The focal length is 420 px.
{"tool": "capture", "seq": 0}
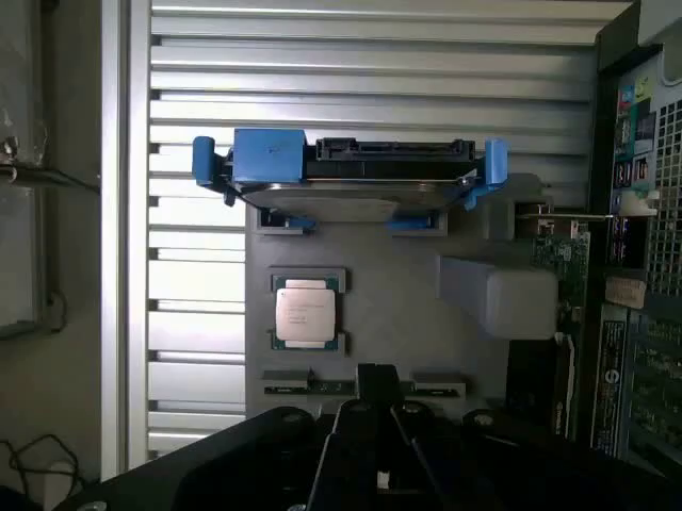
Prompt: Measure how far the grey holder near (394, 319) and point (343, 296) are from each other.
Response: I get 42 mm.

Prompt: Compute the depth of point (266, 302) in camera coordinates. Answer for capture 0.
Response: 311 mm, roughly.

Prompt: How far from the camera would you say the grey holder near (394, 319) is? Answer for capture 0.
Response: It's about 310 mm away.

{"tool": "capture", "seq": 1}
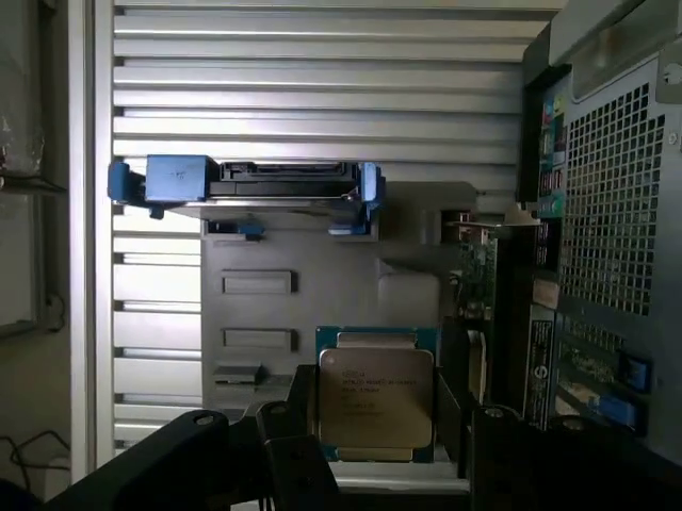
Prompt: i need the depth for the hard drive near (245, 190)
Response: Its depth is about 183 mm.

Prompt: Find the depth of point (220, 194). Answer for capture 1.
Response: The camera is 184 mm from point (220, 194).

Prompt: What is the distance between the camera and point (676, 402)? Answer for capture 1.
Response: The camera is 180 mm from point (676, 402).

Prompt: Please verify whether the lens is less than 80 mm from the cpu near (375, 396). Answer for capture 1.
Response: Nope

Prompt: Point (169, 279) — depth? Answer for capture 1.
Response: That's 344 mm.

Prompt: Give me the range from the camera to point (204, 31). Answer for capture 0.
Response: Looks like 311 mm.

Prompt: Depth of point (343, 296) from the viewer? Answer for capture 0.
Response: Depth: 310 mm.

